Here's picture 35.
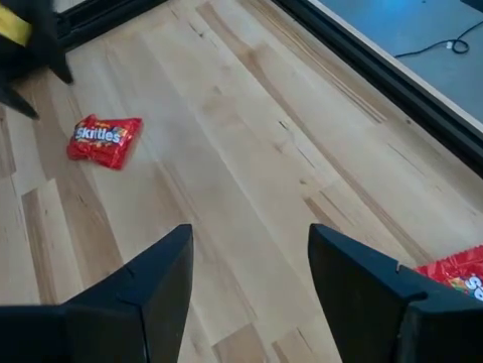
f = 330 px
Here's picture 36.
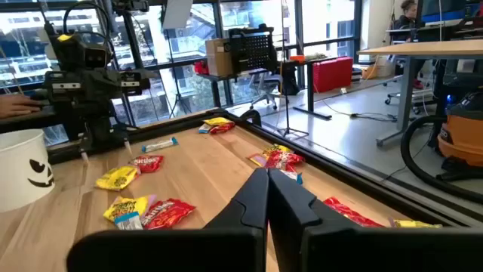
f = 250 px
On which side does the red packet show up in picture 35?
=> Right
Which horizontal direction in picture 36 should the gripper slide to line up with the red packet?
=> Right
